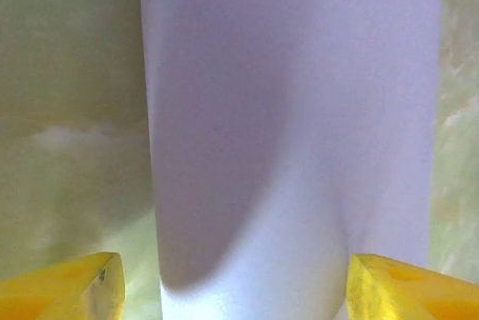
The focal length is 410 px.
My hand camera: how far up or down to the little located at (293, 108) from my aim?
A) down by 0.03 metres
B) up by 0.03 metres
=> B
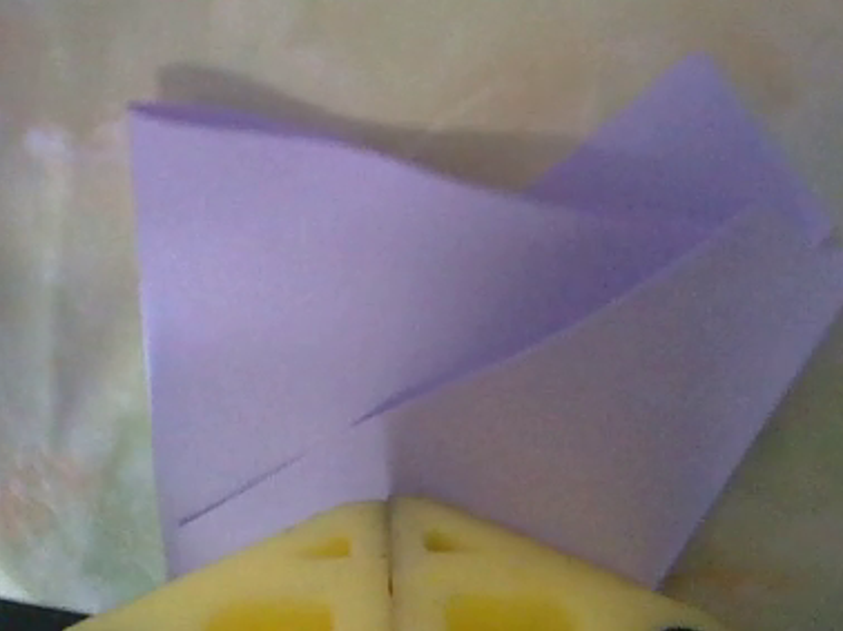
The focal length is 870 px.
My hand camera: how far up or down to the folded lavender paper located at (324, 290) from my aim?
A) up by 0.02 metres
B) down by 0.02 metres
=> A
